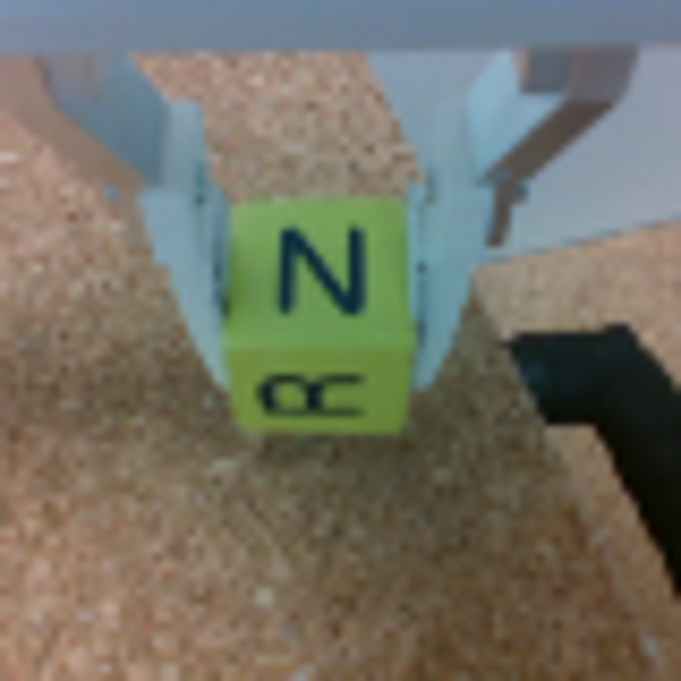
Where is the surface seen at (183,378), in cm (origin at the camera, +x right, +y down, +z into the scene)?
(-3.8, 0.9, 21.5)

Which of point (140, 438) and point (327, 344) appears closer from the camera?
point (327, 344)

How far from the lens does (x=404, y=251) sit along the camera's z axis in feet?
0.589

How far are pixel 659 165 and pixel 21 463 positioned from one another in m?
0.461

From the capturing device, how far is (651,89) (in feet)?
1.806

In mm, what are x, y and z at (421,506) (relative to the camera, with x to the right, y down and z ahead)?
(18, 36, 195)

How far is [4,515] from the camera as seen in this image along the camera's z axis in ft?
0.640

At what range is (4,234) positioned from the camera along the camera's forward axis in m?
0.243

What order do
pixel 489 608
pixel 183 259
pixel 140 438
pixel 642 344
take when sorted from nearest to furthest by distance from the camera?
pixel 183 259, pixel 489 608, pixel 140 438, pixel 642 344

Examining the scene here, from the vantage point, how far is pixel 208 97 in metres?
0.272

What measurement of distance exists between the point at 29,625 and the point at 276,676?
0.051 meters

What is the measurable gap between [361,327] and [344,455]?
0.043m

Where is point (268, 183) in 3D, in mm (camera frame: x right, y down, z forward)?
(-20, -44, 252)

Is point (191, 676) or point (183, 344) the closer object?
point (191, 676)

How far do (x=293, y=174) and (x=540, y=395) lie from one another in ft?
0.364

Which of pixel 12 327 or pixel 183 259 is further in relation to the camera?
pixel 12 327

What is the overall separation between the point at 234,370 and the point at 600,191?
1.378 ft

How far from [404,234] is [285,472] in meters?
0.060

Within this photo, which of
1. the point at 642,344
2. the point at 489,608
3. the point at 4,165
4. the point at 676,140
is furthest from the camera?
the point at 676,140

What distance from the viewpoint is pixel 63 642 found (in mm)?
179

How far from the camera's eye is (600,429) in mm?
301

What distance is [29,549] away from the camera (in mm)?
190

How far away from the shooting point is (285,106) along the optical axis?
0.270 meters
